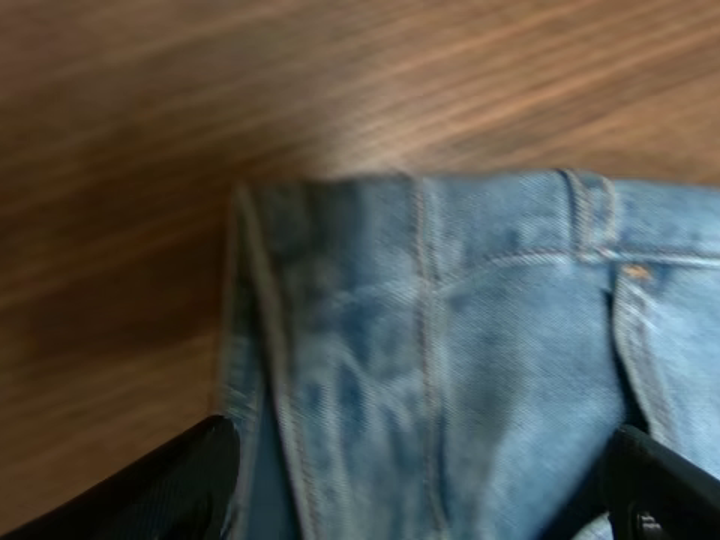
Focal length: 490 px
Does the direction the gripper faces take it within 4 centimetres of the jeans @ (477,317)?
yes
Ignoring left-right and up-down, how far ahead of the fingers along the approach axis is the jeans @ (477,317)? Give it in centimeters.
4.7 centimetres
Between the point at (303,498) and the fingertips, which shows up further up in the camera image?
the fingertips
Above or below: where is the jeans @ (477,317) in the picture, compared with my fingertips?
above
